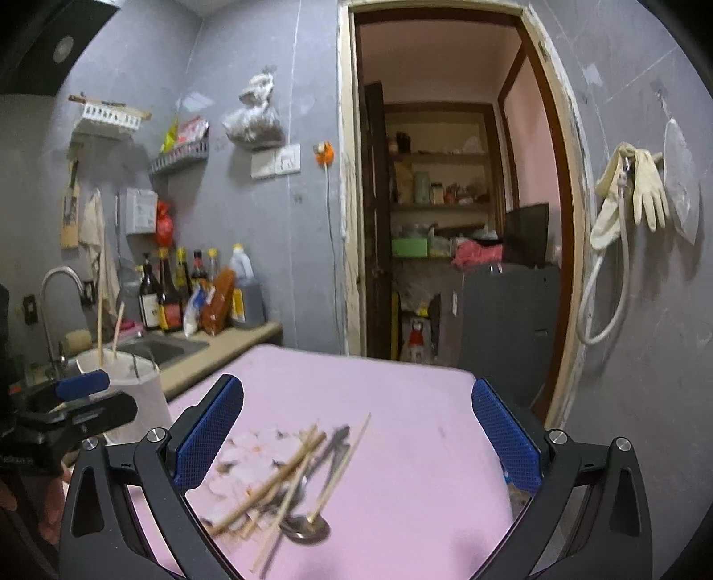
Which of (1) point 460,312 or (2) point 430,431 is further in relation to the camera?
(1) point 460,312

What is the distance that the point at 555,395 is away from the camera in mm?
705

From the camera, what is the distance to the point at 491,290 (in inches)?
39.75

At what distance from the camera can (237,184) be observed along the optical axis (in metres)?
0.793

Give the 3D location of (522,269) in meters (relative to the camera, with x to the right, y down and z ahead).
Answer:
(0.725, -0.122, 1.014)

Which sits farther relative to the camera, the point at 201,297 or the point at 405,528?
the point at 201,297

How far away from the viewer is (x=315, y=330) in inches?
32.45

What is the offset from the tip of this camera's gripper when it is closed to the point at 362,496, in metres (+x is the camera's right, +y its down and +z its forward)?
(0.008, 0.160, 0.091)

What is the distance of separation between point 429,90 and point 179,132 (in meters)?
1.808

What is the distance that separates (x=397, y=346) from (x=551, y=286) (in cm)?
110.3

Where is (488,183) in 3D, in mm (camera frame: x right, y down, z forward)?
(1003, -853, 1742)

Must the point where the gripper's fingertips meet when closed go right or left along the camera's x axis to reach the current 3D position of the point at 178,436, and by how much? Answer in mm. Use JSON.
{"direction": "left", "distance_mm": 54}

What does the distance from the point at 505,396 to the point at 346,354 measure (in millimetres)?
759

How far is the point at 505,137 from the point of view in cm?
146.5

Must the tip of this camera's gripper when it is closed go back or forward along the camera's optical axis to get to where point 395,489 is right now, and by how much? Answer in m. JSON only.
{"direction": "forward", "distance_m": 0.097}

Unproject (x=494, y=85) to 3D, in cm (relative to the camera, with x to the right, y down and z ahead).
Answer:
(104.8, -157.6, 136.7)

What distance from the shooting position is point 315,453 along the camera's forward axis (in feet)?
0.944

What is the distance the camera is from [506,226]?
1400mm

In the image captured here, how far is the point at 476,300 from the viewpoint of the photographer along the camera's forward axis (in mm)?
1026

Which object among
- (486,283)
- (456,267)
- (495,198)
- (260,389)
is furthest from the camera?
(495,198)

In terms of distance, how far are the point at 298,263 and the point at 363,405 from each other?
20.26 inches

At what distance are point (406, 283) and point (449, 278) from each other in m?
0.784

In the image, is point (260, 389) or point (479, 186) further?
point (479, 186)

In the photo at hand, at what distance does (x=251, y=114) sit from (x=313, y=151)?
0.241 meters

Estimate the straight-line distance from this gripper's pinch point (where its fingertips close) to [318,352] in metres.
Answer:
0.727

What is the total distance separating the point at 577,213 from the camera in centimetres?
58.8

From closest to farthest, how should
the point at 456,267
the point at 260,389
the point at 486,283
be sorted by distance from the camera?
the point at 260,389 → the point at 486,283 → the point at 456,267
